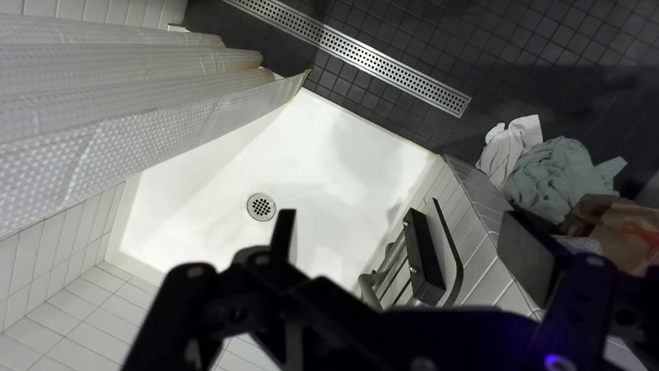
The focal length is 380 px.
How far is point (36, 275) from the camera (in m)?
1.281
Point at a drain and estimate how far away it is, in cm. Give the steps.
Location: (261, 207)
Edges: (246, 207), (276, 207)
Size in pixels = 276 - 246 = 30 px
True size ≈ 12.1 cm
Depth = focal length × true size / size in pixels = 380 × 12.1 / 30 = 153.3 cm
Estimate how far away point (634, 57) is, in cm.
107.9
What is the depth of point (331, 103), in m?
1.303
